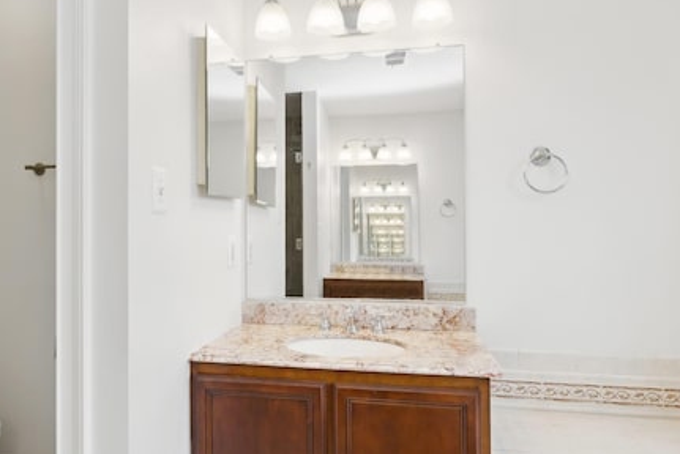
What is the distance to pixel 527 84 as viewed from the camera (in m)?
2.12

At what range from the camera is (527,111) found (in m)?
2.12

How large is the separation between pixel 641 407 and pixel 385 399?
1.04 metres

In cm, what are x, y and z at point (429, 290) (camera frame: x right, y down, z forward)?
(35, 25, 218)

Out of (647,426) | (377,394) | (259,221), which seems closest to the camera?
(377,394)

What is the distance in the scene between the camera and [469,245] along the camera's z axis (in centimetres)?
215

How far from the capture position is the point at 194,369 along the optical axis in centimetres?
166

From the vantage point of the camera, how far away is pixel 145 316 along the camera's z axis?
53.2 inches

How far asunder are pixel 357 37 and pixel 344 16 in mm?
96

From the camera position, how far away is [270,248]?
89.2 inches

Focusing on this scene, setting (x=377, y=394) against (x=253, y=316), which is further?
(x=253, y=316)

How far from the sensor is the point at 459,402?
5.10 ft

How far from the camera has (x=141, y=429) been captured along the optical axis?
1.32m

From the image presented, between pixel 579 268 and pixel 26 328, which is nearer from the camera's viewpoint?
pixel 579 268

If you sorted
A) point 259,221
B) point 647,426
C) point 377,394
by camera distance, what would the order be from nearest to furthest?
point 377,394
point 647,426
point 259,221

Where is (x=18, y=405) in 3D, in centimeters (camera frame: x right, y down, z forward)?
(-158, 88, 251)

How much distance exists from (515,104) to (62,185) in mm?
1635

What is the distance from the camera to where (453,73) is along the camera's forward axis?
2157 mm

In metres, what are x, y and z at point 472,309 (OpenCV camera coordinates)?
(0.50, 0.32, 2.12)

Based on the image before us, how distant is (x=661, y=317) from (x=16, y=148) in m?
2.86

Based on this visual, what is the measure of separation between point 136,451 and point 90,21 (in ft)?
3.49

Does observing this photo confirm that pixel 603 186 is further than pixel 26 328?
No

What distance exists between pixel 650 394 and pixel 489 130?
43.7 inches
